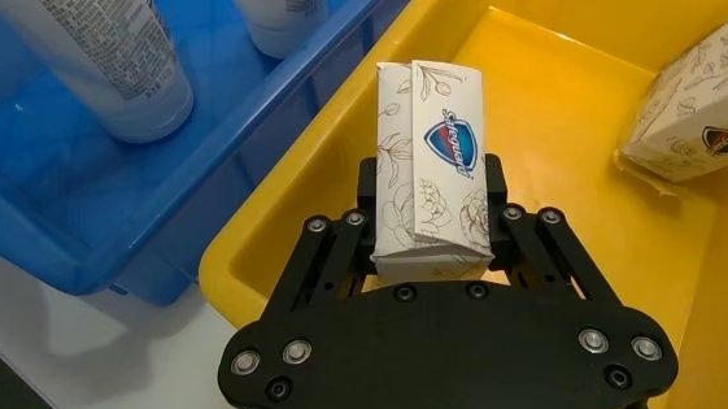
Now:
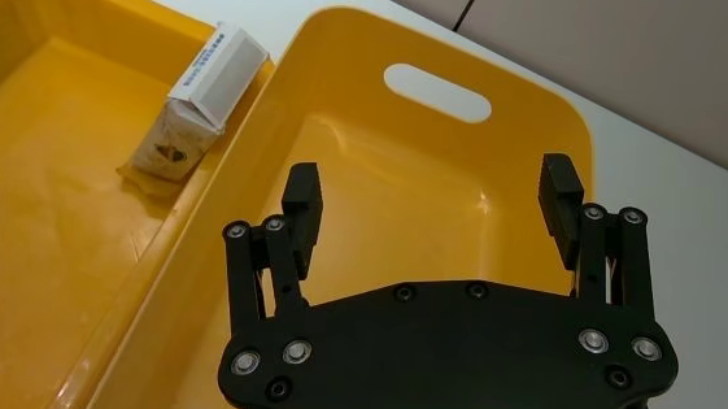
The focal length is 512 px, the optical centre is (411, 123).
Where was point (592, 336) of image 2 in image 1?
on the gripper
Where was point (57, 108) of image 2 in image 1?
[517, 86]
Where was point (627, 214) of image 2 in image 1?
on the gripper
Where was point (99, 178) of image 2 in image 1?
[582, 171]
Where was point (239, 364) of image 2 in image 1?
on the gripper
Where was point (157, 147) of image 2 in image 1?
[710, 128]
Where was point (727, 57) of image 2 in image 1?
out of view
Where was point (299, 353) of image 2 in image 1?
on the gripper
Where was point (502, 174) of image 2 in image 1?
out of view
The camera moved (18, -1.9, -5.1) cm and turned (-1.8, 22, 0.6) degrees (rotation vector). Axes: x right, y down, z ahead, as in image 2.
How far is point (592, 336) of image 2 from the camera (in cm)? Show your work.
In image 1: it moves with the camera, so can't triangulate
Depth by eye ~ 10.7 cm
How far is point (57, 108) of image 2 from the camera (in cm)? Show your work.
In image 1: (517, 86)
Lens distortion: small
Corrected for the turn = (517, 86) rotated by (1.8, -22, -0.6) degrees = (317, 70)
Shift in x = 317 - 57 = 260 px
Pixels from centre = 317 - 411 = -94 px
Depth = (focal length * move right - pixels from centre * move ahead) / shift = (512 * 18 - (-94) * (-5.1)) / 260 = (9216 - 479.4) / 260 = 8736.6 / 260 = 33.6 cm
